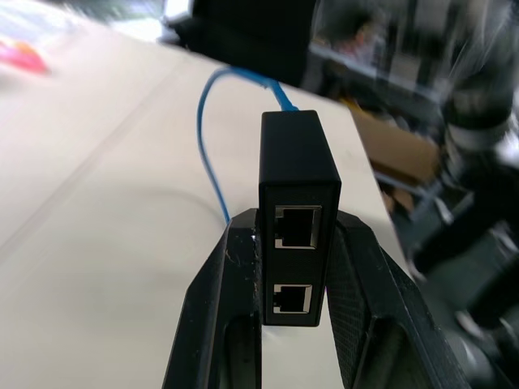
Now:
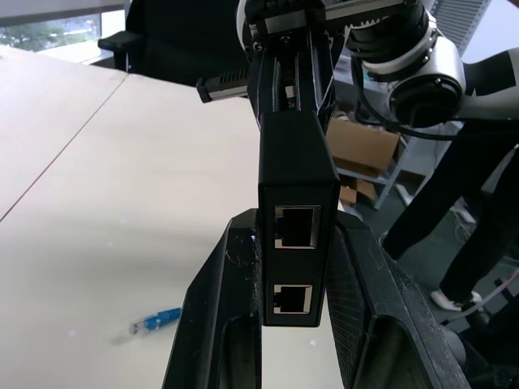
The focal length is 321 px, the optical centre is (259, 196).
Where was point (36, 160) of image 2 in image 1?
[108, 126]
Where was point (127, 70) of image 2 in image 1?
[189, 50]
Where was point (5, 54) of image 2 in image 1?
[85, 29]
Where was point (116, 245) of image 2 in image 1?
[174, 212]
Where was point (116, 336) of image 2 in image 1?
[171, 291]
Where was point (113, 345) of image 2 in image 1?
[168, 298]
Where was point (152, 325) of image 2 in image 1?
hidden
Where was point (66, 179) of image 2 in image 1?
[133, 147]
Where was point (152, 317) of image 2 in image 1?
hidden
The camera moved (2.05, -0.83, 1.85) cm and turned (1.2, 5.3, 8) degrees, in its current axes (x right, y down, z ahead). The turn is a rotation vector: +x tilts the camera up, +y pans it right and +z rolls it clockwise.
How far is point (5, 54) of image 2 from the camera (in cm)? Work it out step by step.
Same point in image 1: (85, 29)
Lens distortion: too large to triangulate
Depth ~ 54.4 cm
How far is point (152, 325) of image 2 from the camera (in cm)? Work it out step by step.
Same point in image 1: hidden, so can't triangulate
Depth ~ 23.3 cm
